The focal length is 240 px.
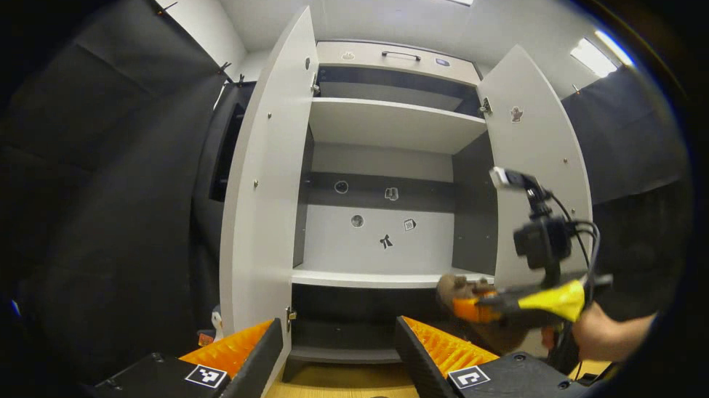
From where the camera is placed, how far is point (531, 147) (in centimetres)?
34.2

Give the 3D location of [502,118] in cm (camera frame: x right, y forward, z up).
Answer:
(34.6, 43.5, 22.3)

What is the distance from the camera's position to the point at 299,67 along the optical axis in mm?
373

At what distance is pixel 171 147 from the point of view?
0.67 meters

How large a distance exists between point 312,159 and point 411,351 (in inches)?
27.13

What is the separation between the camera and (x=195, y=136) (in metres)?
0.82

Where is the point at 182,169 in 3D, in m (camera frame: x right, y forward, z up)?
(-0.677, 0.733, 0.152)

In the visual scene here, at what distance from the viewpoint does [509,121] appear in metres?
0.41

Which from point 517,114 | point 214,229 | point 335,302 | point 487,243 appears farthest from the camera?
point 214,229

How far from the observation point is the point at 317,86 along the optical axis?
0.54 metres

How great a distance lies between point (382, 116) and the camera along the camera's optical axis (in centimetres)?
57.8

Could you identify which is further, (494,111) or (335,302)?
(335,302)

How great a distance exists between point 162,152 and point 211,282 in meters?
0.61

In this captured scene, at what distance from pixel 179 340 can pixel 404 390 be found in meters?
0.82

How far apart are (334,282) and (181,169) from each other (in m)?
0.79

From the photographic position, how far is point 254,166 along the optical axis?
24.1 cm

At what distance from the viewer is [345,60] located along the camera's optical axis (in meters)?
0.58

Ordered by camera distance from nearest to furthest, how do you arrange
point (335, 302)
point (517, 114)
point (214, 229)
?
point (517, 114) → point (335, 302) → point (214, 229)

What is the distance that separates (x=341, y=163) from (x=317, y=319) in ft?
1.81

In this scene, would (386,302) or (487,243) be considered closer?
(487,243)

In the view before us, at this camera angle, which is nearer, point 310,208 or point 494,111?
point 494,111

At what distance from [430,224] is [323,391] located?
630 mm

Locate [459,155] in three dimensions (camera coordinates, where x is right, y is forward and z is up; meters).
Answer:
(0.343, 0.701, 0.170)
